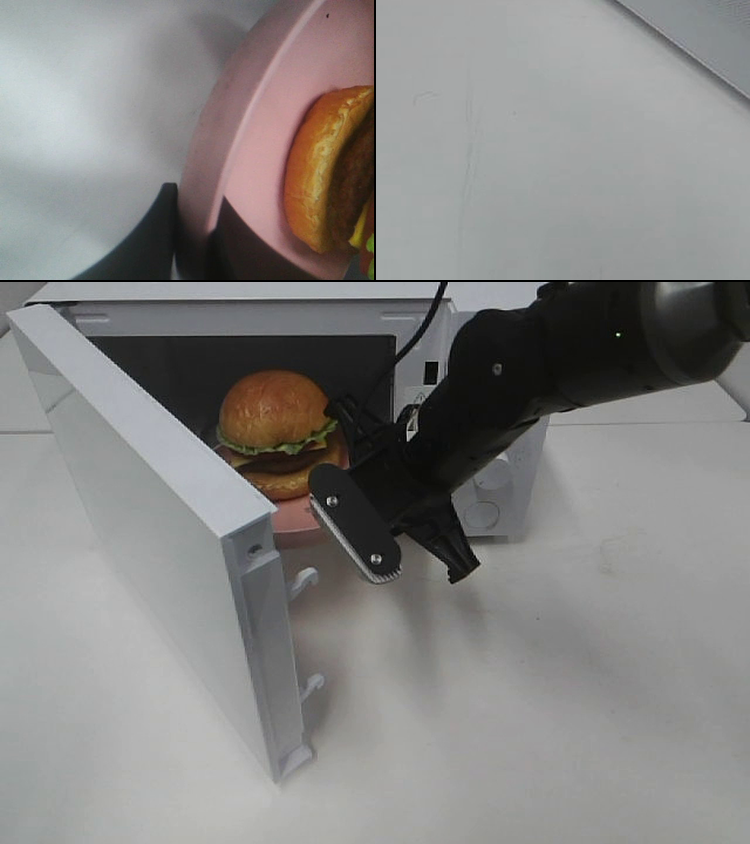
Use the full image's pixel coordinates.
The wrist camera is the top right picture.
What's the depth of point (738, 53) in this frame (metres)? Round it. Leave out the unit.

0.43

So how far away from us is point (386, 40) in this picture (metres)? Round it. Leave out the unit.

0.50

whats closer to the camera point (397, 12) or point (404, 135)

point (404, 135)

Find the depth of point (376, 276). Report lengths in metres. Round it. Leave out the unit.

0.39

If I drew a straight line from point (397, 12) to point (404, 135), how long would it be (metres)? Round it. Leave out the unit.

0.12

